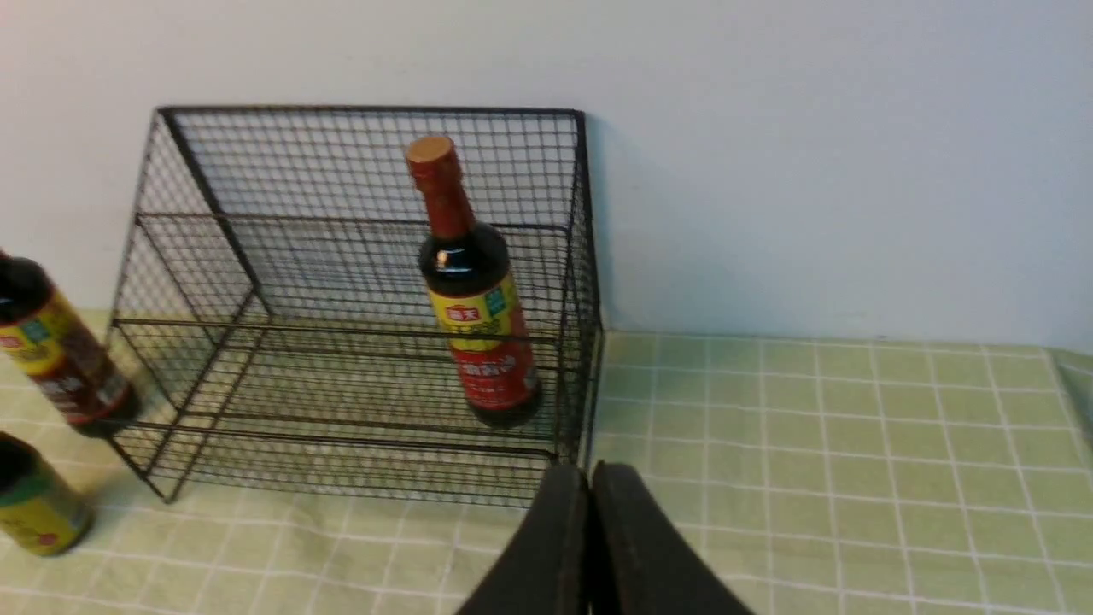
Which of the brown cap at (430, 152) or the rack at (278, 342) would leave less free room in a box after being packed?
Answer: the rack
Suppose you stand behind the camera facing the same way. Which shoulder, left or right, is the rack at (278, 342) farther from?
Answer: right
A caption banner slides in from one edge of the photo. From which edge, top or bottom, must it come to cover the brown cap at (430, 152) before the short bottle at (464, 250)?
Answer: top
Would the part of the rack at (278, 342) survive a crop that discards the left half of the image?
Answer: no
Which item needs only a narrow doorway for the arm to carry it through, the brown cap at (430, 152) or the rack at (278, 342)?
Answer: the brown cap
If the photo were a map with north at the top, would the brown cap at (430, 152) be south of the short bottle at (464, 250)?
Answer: no
